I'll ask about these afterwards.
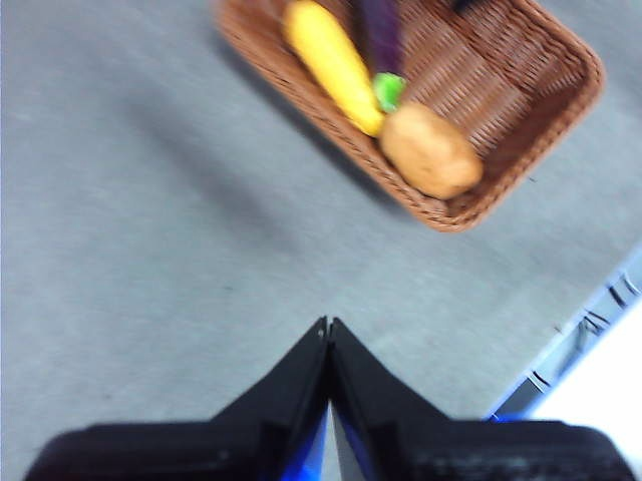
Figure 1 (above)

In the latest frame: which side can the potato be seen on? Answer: right
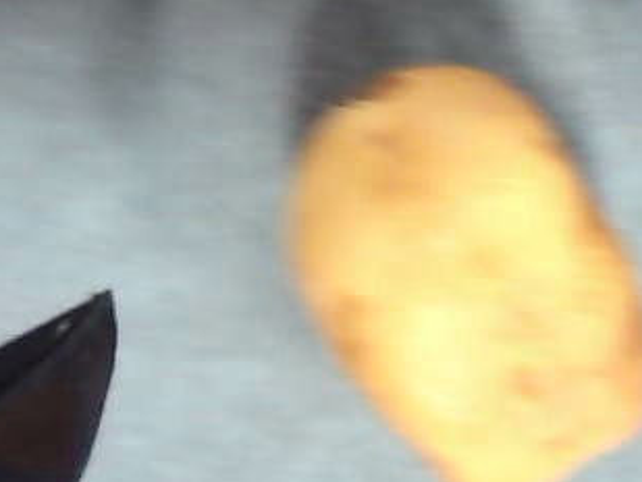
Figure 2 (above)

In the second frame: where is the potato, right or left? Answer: right
